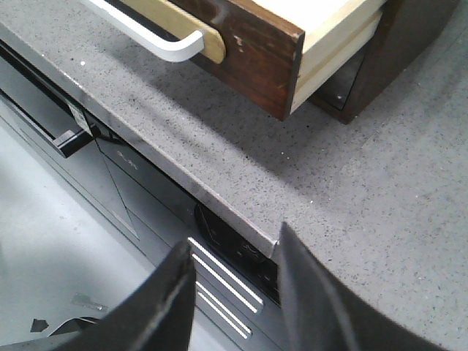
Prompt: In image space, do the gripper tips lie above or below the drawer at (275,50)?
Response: Below.

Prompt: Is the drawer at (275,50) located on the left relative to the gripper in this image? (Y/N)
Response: N.

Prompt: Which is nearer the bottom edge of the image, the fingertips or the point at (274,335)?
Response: The point at (274,335).

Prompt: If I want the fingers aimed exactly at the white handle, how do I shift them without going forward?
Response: Left by 0.048 metres; up by 0.057 metres.

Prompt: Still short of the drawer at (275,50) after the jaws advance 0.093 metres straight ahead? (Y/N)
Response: Y.

